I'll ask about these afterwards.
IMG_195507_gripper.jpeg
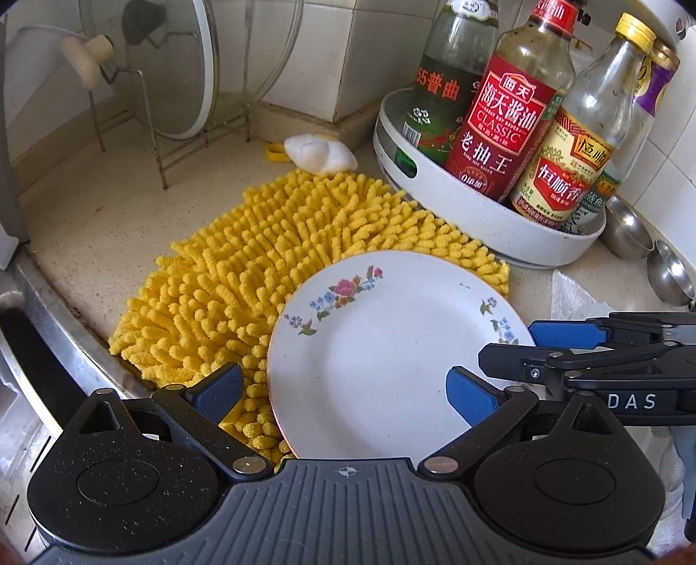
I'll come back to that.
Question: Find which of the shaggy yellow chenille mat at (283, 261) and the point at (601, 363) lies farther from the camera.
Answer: the shaggy yellow chenille mat at (283, 261)

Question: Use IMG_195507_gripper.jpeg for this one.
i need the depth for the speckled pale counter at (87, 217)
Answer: around 0.228 m

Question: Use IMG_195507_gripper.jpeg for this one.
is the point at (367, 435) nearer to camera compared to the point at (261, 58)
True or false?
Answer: true

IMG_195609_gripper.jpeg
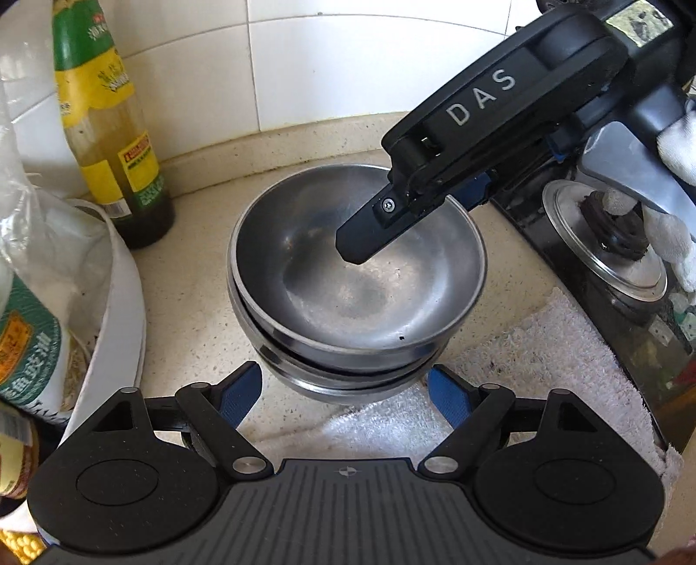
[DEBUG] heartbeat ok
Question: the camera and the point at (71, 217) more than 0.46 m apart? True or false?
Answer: false

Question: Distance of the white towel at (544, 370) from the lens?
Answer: around 0.194 m

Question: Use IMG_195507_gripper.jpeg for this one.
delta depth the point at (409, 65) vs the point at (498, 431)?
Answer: around 0.298 m

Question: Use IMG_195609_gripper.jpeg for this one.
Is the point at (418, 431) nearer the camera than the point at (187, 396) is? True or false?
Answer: false

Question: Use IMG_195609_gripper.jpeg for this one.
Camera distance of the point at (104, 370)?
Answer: around 0.139 m

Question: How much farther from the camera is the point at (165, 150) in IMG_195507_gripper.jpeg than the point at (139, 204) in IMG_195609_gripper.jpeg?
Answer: 0.058 m

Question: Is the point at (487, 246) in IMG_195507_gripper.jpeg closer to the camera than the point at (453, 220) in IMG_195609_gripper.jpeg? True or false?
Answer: false

